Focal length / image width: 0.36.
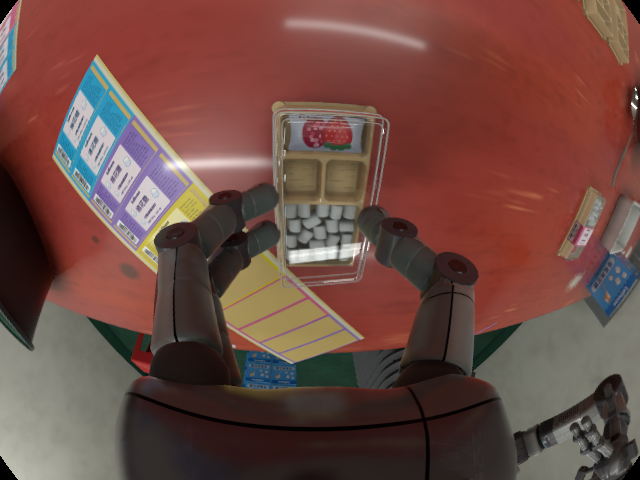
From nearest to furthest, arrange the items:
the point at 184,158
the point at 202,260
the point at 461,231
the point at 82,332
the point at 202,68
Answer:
the point at 202,260, the point at 202,68, the point at 184,158, the point at 461,231, the point at 82,332

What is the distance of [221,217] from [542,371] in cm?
279.8

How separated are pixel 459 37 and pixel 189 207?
9.09 inches

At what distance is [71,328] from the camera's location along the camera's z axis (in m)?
1.052

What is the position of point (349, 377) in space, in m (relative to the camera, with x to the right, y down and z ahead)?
(0.307, 1.430, 2.116)

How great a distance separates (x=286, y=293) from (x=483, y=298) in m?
0.254

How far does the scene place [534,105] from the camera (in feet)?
0.372

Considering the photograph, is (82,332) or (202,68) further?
(82,332)

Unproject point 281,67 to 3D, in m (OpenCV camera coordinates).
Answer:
(-0.023, -0.101, 0.109)

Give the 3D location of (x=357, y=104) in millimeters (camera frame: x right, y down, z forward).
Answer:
(23, -83, 125)

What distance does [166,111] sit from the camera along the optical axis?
0.376ft

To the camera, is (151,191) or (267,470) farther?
(151,191)

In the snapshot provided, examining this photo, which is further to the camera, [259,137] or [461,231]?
[461,231]

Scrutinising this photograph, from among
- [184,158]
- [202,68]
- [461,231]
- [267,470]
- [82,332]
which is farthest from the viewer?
[82,332]

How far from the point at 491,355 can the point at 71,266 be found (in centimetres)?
333.9

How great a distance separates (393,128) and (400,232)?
78 mm

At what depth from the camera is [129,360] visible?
5.889 feet

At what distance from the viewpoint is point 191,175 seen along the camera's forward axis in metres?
0.143

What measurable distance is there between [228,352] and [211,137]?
12.8cm

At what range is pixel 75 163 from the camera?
0.117 meters

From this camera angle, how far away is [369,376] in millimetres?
725

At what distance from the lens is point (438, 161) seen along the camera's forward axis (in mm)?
147

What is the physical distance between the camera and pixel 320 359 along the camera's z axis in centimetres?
181.1
